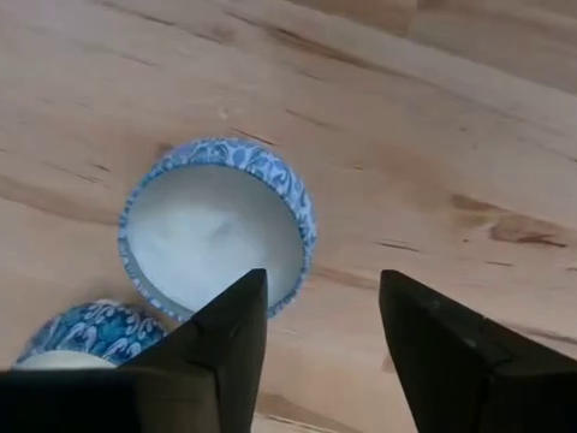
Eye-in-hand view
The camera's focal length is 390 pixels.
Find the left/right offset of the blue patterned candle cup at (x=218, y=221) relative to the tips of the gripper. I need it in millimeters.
Left by 35 mm
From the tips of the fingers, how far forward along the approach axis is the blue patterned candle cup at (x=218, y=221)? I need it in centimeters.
2.1 cm
